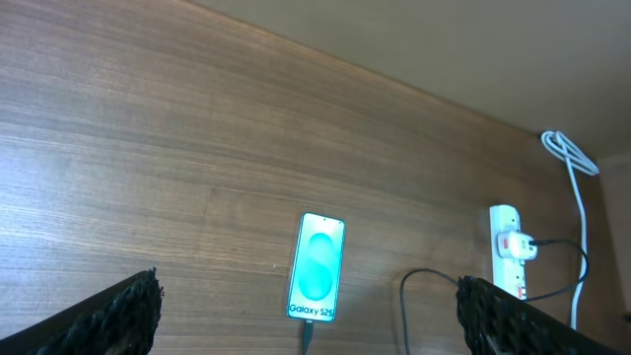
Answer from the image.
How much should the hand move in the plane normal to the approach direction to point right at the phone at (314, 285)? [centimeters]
left 0.3 centimeters, then down 26.3 centimeters
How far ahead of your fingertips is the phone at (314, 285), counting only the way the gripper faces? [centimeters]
26.8 centimeters
